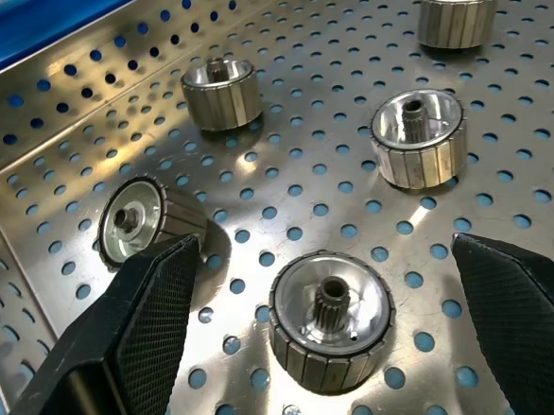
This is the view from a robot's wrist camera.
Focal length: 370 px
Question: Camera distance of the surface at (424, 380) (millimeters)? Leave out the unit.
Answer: 110

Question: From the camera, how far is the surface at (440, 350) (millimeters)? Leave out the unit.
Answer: 113

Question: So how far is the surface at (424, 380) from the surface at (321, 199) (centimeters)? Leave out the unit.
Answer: 7.6

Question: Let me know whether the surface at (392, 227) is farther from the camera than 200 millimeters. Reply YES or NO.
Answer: NO

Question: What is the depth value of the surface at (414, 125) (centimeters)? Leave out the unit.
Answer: 13.7

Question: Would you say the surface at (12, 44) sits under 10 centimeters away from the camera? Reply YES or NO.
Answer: NO

